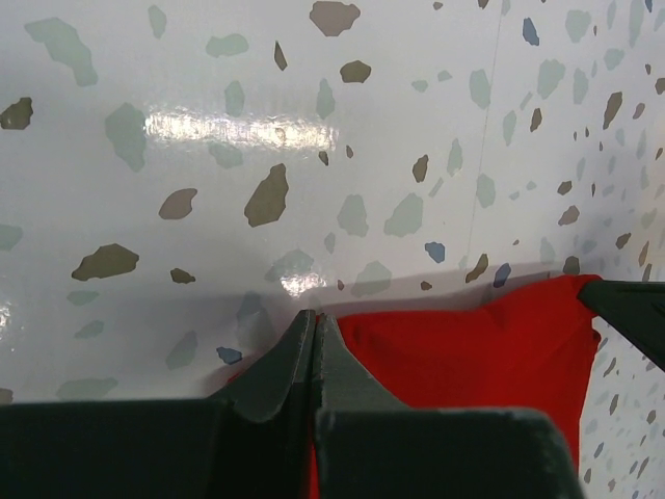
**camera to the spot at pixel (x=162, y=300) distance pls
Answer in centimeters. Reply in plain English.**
The spot at pixel (x=162, y=300) is at a depth of 14.1 centimeters.

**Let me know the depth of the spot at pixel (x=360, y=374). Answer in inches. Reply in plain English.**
Looking through the camera, the spot at pixel (x=360, y=374) is about 3.5 inches away.

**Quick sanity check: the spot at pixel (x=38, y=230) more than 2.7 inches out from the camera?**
Yes.

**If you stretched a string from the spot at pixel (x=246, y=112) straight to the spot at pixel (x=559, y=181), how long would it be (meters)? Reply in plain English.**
The 3D distance between the spot at pixel (x=246, y=112) and the spot at pixel (x=559, y=181) comes to 0.191 meters.

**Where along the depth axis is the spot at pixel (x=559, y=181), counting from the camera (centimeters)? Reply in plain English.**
The spot at pixel (x=559, y=181) sits 23.9 centimeters from the camera.

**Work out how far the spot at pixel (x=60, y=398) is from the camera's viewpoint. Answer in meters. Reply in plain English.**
In this image, the depth of the spot at pixel (x=60, y=398) is roughly 0.132 meters.

